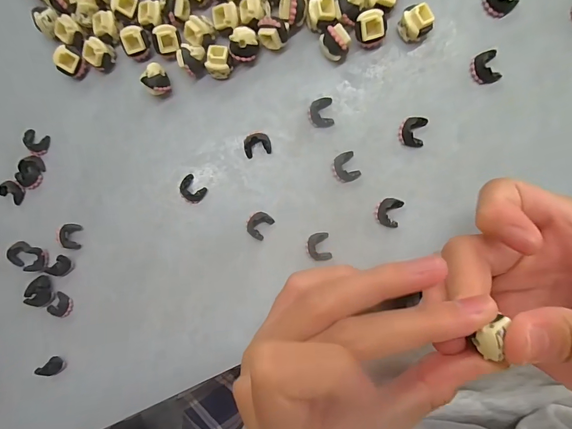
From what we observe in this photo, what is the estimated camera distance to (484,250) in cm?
16.0

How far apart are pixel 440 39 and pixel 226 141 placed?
5.12 inches

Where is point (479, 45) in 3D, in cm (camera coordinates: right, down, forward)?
(10.3, -8.9, 20.7)

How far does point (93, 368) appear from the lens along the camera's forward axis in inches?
9.03

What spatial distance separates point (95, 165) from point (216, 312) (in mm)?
120

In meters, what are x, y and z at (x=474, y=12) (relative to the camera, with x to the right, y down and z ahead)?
(0.100, -0.107, 0.208)

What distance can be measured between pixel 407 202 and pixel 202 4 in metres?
0.166

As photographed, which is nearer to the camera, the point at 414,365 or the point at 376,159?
the point at 414,365

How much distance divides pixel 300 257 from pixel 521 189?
11.2cm

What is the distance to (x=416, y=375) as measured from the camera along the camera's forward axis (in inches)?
5.56

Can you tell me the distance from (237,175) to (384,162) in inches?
3.35

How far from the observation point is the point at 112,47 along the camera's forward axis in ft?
0.730

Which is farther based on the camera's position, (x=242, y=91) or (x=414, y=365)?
(x=242, y=91)

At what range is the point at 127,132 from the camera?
0.225 meters

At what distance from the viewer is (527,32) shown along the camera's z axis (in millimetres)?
205

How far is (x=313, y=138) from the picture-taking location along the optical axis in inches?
8.51

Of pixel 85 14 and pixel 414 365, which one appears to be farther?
pixel 85 14

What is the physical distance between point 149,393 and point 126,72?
203 millimetres

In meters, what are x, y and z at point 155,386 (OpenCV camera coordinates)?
(-0.084, 0.110, 0.224)

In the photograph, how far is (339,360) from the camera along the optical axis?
0.112 metres

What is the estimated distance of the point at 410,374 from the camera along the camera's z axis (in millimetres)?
142
